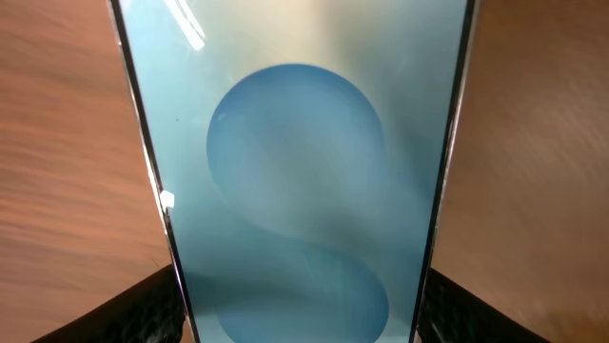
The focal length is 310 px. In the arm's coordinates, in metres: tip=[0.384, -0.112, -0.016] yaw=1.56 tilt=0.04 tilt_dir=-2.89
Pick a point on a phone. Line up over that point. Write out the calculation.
Phone: at (297, 91)
Going straight down, the gripper lands at: (302, 281)
Offset right in the picture ≈ -0.001 m
Offset up in the picture ≈ 0.058 m
Picture right, in the arm's axes = (cos(yaw), sin(yaw)) = (cos(1.56), sin(1.56)) = (0.011, 1.000)
Picture up, in the arm's axes = (-sin(yaw), cos(yaw)) = (-1.000, 0.011)
Move = offset right * picture right + offset up * picture up = -0.001 * (0.011, 1.000) + 0.058 * (-1.000, 0.011) = (-0.058, 0.000) m
New position = tip + move = (0.384, -0.112) + (-0.058, 0.000) = (0.326, -0.112) m
Length of the move = sqrt((-0.058)^2 + 0.000^2) = 0.058 m
Already lined up (within 0.02 m)? 0.058 >= 0.02, so no
